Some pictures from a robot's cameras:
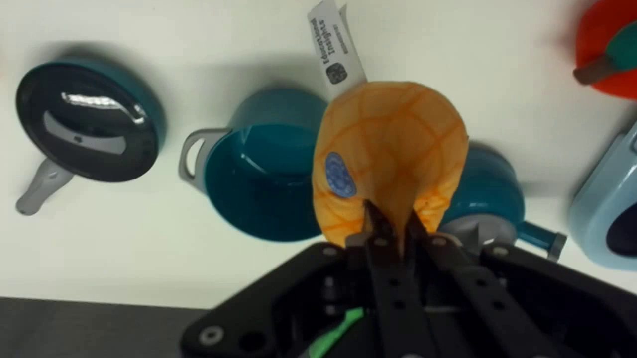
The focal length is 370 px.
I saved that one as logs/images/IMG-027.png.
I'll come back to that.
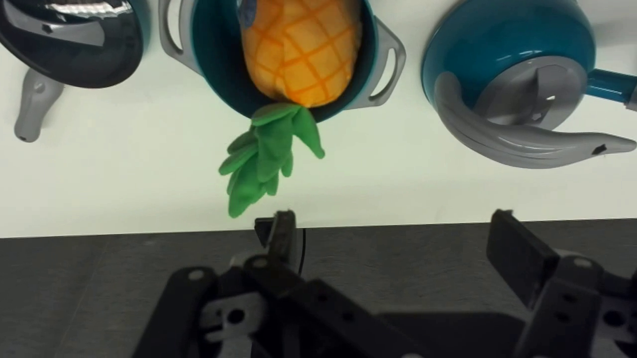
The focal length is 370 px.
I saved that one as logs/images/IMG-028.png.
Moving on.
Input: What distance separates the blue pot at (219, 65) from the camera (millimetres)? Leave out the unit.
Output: 253
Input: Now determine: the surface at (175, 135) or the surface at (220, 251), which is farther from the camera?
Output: surface at (220, 251)
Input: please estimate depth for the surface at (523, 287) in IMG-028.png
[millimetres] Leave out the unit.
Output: 133
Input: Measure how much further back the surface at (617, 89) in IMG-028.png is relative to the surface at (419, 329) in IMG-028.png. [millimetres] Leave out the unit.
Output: 172
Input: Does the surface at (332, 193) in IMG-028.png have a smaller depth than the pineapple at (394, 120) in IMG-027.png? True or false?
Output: false
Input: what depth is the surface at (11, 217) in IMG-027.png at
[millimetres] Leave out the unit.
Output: 407
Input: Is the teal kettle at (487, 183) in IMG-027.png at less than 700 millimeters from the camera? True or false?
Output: true
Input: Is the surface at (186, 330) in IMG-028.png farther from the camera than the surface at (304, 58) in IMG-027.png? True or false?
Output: false
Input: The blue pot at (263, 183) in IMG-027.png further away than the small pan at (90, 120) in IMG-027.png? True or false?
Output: true
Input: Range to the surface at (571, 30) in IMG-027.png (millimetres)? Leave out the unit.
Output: 281
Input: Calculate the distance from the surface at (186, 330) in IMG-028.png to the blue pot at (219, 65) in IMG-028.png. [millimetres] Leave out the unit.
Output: 206
